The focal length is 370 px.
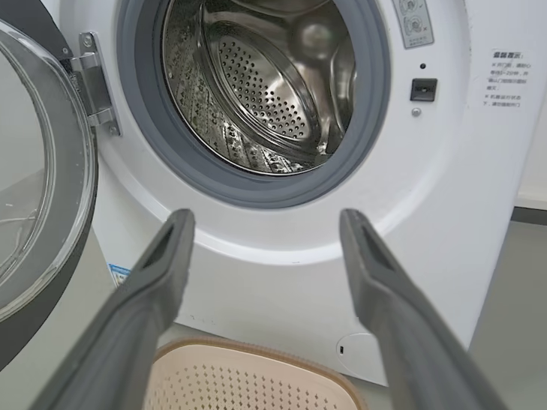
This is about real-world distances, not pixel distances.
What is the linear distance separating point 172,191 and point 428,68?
38.2cm

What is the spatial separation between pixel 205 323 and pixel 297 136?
446mm

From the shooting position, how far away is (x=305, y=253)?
1.687 feet

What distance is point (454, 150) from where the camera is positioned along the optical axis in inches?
14.32

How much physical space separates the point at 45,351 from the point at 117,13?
0.652 m

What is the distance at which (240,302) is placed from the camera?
23.85 inches

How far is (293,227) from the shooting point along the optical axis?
1.662 ft

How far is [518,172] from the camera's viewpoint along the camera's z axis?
0.353m

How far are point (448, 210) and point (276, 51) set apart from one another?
1.754ft

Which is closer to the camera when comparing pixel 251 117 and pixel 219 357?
pixel 219 357

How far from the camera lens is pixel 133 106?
50.3 cm

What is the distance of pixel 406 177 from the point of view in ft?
1.353

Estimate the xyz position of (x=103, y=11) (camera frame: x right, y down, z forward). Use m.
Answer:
(-0.211, -0.241, 0.447)

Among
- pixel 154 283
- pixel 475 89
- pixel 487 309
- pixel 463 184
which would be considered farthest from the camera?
pixel 487 309

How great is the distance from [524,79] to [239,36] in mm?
607

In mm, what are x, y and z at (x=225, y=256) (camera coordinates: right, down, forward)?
(-73, 78, 559)

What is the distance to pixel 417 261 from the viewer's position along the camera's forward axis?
442mm

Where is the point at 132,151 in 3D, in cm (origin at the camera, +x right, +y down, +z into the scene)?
(-21.2, -8.1, 54.7)

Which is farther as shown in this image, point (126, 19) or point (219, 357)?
point (219, 357)

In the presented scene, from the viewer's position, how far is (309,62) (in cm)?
76.8

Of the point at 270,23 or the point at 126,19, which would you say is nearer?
the point at 126,19

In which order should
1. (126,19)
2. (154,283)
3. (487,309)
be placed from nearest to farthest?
(154,283), (126,19), (487,309)

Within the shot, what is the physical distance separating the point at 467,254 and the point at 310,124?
0.492 metres
